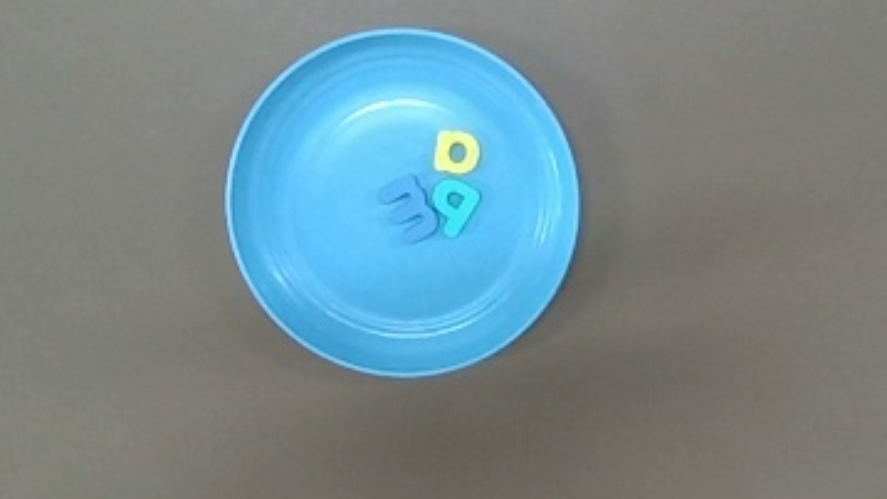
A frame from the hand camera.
Teleop here, how wide is the blue plate at x=401, y=174 so I can set the jaws? About 19.6 cm across.
